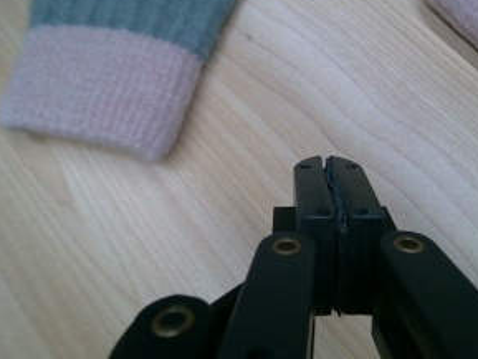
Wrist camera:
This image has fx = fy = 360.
Question: If I add a logo on one half, which half keeps it off the pink cuff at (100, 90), right or left?
Answer: right

Question: Which way should I slide the crop box to centre the glove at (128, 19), right or left?
Answer: left

Question: If the image were mistakenly rotated a full 360 degrees, which side of centre would the glove land on, left or right?
Answer: left

Question: If y increases upward from the bottom of the image, is the y of the glove minus the y of the pink cuff positive or negative?
Answer: positive

